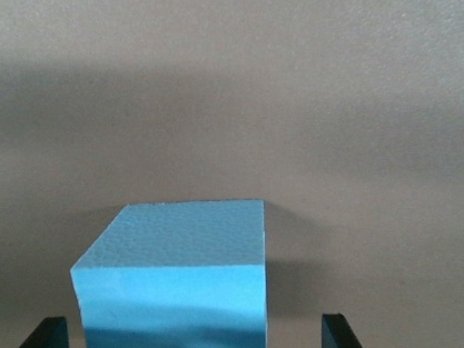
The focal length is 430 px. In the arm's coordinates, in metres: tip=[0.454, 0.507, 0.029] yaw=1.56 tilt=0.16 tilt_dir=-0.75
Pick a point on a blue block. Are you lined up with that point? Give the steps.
Blue block: pixel (170, 282)
Where the gripper would land: (195, 324)
Offset right in the image ≈ -0.001 m
Offset up in the image ≈ 0.033 m
Image right, in the arm's axes = (cos(yaw), sin(yaw)) = (cos(1.56), sin(1.56)) = (0.011, 1.000)
Image up, in the arm's axes = (-sin(yaw), cos(yaw)) = (-1.000, 0.011)
Move = offset right · image right + offset up · image up = -0.001 · (0.011, 1.000) + 0.033 · (-1.000, 0.011) = (-0.033, -0.001) m
Target = tip + move = (0.454, 0.507) + (-0.033, -0.001) = (0.421, 0.506) m
Distance to move = √((-0.033)² + (-0.001)²) = 0.033 m
Lined up (within 0.02 m)? 0.033 ≥ 0.02, so no
